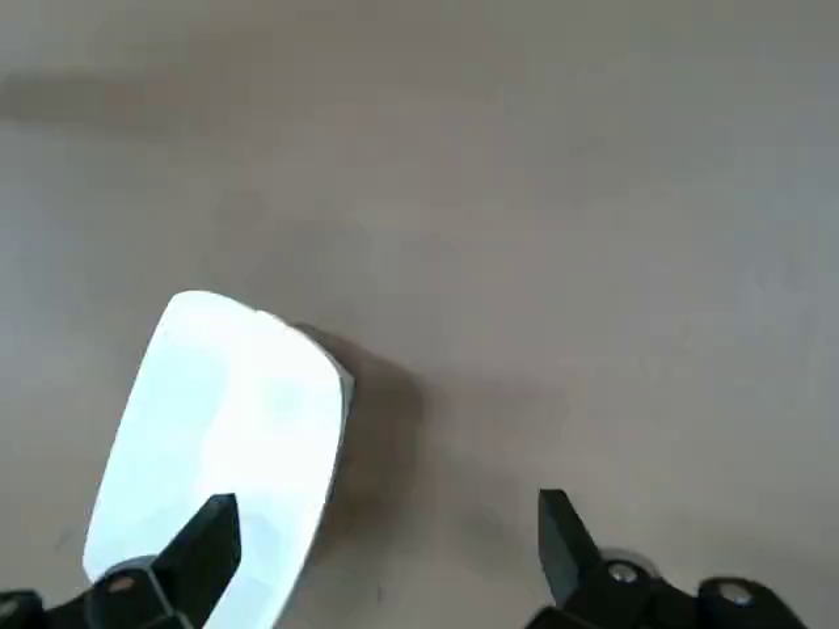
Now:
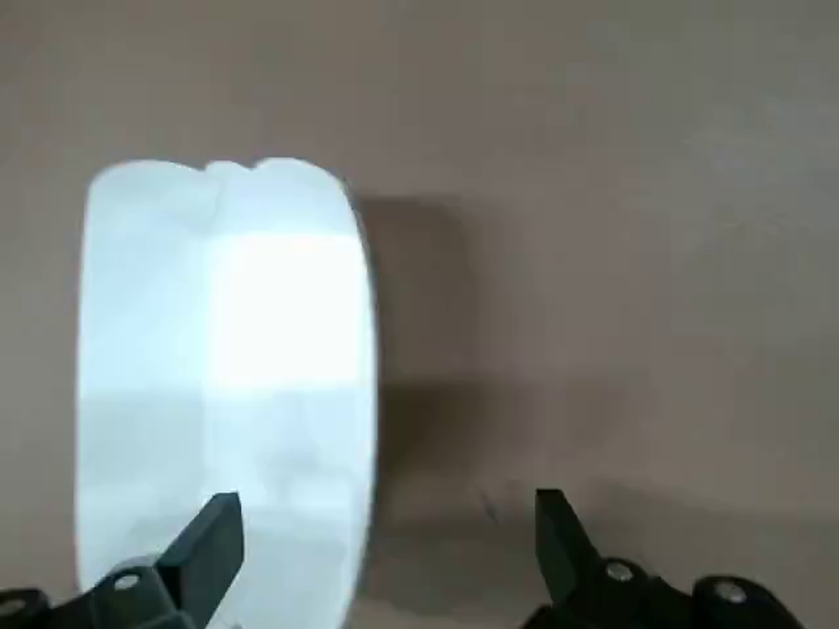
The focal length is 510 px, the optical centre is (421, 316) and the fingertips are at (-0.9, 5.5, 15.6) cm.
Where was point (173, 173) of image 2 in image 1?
[235, 308]
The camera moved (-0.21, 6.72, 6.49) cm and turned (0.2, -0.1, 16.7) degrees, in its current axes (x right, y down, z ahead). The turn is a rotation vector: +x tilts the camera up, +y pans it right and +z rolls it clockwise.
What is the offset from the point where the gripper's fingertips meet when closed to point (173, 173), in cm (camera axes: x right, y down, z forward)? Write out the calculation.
In image 1: (235, 308)
Lens distortion: small
With the camera's turn undone = (235, 308) rotated by (-0.2, 0.1, -16.7) degrees = (242, 363)
Parallax in y = 363 − 173 = 190 px
Pixels from centre = 363 − 316 = 47 px
Depth = (focal length × move down − pixels from centre × move ahead) ÷ parallax = (510 × 6.72 − 47 × 6.49) ÷ 190 = (3427.2 − 305.03) ÷ 190 = 3122.17 ÷ 190 = 16.4 cm
Right of the camera = (x − centre x) × depth ÷ focal length = (173 − 421) × 16.4 ÷ 510 = -8.0 cm
Down from the camera = (y − centre y) × depth ÷ focal length = (173 − 316) × 16.4 ÷ 510 = -4.6 cm
Offset = (right, down, depth) − fingertips = (-8.0, -4.6, 16.4) − (-0.9, 5.5, 15.6) = (-7.1, -10.1, 0.8) cm
Is that point where the fingertips would close? no
